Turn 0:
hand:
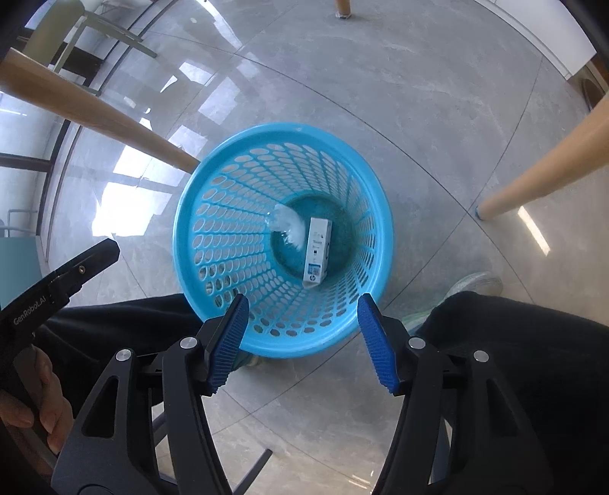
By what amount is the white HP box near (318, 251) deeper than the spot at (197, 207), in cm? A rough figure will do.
12
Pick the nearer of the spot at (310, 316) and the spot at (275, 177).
spot at (310, 316)
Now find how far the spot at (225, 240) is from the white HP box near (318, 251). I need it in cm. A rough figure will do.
16
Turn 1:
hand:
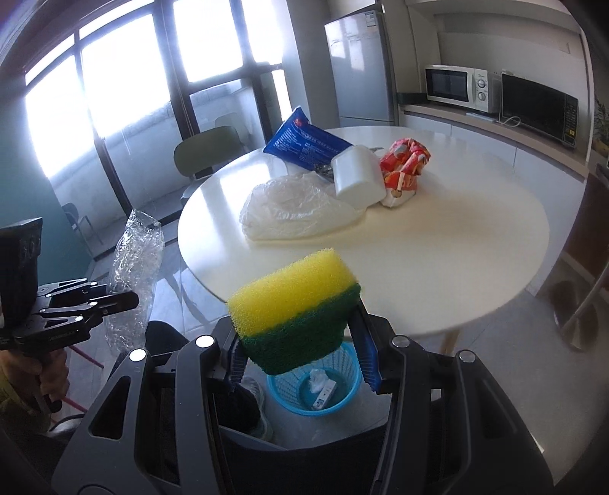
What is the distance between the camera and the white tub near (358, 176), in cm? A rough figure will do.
27
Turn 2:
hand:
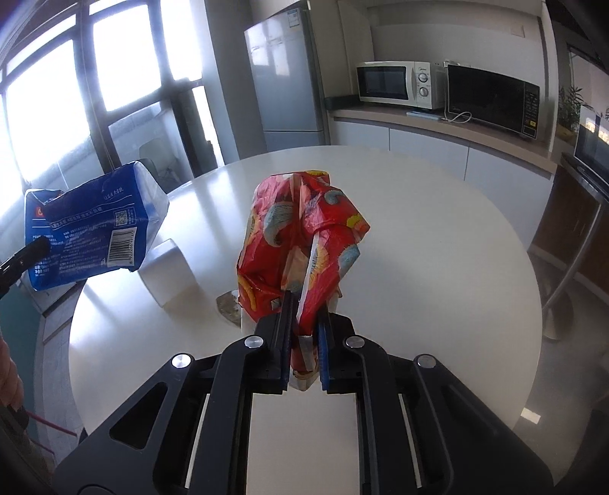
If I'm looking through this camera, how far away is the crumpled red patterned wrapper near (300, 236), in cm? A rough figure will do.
12
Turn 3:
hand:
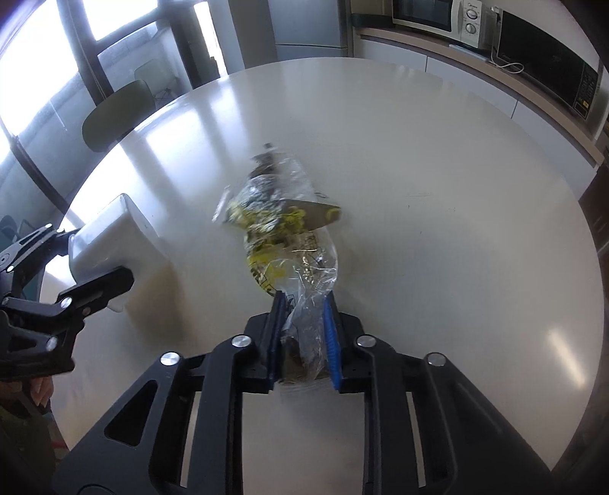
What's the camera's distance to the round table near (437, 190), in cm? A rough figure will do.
17
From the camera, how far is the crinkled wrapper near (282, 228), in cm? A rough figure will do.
13
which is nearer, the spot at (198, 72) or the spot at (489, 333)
spot at (489, 333)
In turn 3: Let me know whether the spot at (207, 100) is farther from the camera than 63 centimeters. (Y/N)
N
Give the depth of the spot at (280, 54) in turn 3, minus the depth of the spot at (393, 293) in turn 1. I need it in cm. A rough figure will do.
87
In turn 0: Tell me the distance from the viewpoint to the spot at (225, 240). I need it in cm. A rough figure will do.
37
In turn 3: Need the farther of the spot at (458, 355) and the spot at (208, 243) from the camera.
spot at (208, 243)
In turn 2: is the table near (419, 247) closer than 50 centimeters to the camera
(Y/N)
Y
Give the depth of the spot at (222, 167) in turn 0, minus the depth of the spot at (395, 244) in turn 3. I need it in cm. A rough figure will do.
14
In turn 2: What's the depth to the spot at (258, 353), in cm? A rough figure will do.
7
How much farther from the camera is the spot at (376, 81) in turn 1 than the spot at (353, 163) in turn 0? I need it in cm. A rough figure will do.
92
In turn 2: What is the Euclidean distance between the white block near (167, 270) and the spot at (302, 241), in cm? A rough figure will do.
19
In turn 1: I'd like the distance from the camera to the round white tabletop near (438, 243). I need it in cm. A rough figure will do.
24
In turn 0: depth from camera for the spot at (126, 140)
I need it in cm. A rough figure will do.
27
